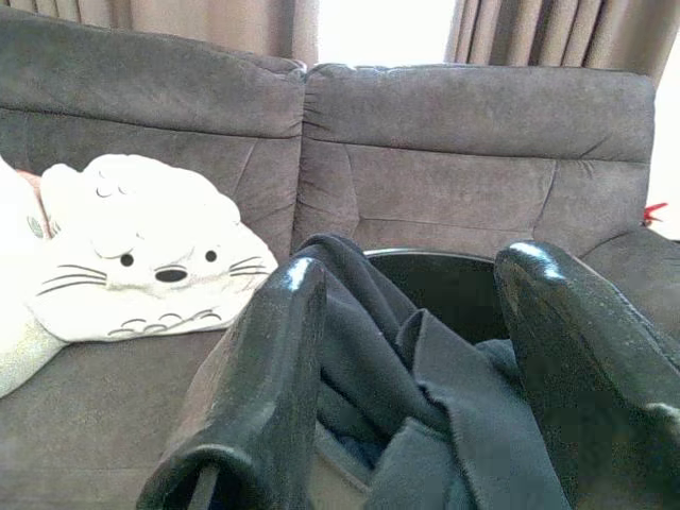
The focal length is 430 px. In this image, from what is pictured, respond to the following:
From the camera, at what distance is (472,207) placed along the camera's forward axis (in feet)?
3.328

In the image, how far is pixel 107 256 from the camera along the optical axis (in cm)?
64.0

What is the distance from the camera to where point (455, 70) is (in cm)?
103.7

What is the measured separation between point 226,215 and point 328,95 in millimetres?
442

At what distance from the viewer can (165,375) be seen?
0.654 meters

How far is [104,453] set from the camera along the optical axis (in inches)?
23.20

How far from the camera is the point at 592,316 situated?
0.214 ft

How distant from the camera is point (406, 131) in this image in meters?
1.013

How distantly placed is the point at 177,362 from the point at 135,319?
96 millimetres

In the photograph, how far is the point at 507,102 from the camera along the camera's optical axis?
1.015m

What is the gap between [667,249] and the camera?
965mm

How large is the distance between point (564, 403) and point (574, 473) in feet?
0.038

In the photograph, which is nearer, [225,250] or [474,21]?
[225,250]

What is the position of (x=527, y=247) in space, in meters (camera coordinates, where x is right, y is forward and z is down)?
(0.041, 0.091, 0.000)

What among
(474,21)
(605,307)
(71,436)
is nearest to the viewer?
(605,307)

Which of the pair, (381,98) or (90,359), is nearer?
(90,359)

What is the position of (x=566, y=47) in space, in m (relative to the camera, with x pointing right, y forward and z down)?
(0.702, 1.307, -0.616)

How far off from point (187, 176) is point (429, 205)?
0.536 metres

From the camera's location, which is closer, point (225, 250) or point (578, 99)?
point (225, 250)

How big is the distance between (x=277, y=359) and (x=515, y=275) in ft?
0.175

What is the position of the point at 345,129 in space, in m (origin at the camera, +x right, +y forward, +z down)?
(0.020, 1.012, -0.282)

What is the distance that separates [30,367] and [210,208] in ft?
1.130

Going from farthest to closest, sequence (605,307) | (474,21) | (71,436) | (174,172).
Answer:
(474,21), (174,172), (71,436), (605,307)
